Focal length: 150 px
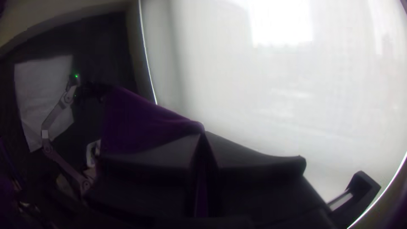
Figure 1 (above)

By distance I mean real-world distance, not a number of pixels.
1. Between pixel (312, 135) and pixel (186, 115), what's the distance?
80.2 cm
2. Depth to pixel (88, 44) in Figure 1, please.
126.0 cm
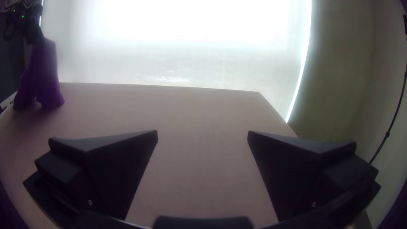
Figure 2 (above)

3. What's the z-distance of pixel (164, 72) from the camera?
65.8 cm
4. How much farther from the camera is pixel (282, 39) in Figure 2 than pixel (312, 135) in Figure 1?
16.5 cm
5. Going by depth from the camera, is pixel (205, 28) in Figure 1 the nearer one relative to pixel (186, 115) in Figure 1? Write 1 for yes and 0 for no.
1
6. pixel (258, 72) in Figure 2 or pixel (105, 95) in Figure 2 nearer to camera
Pixel (105, 95) in Figure 2
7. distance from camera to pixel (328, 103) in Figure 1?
37.2 cm
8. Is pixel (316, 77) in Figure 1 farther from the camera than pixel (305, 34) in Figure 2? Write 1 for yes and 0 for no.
0
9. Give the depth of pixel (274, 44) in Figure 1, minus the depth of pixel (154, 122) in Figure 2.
14.6 cm
